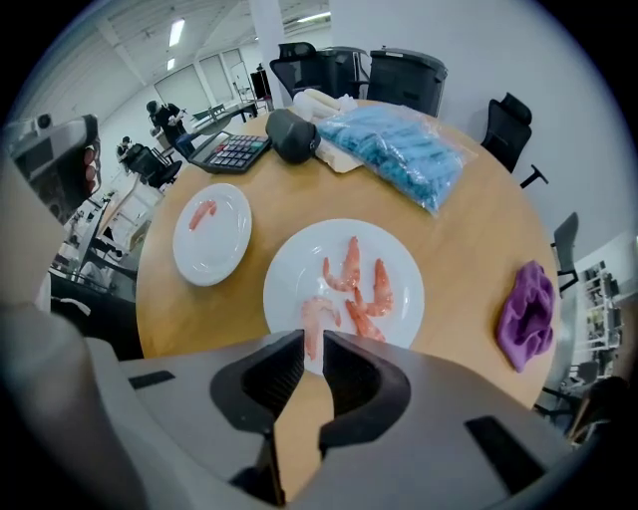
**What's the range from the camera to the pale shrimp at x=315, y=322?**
13.7 cm

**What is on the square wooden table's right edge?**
The table is round; a purple cloth is there.

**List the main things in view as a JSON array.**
["table", "plates", "shrimp", "calculator", "computer mouse", "plastic bag with blue contents", "purple cloth", "chairs", "gripper"]

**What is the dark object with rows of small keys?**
A calculator.

